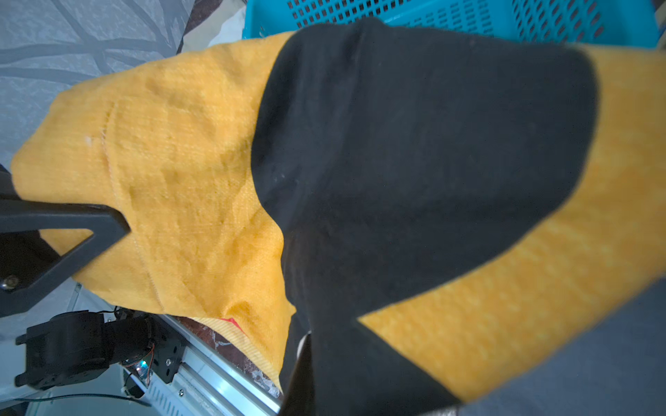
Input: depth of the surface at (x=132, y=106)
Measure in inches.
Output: about 4.8in
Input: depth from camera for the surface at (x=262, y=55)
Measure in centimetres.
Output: about 12.6cm
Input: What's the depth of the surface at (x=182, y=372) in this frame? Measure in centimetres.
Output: about 39.7cm
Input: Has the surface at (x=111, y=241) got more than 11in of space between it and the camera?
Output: no
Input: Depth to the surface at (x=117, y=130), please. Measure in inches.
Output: about 4.6in
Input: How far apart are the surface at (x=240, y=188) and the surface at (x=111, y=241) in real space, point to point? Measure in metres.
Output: about 0.079m
